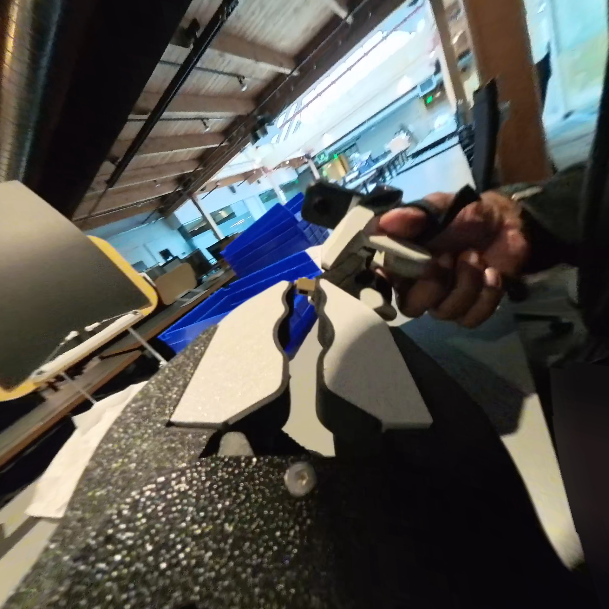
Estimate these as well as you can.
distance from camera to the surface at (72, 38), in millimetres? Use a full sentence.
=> The depth of the surface at (72, 38) is 2019mm.
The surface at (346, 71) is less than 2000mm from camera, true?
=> No
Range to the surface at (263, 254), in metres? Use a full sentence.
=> The camera is separated from the surface at (263, 254) by 0.794m.
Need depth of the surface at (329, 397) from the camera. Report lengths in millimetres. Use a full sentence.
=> From the lens, the surface at (329, 397) is about 69mm away.
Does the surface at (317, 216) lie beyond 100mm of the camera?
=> Yes
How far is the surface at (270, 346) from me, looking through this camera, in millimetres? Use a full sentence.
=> Seen from the camera, the surface at (270, 346) lies at a depth of 85mm.
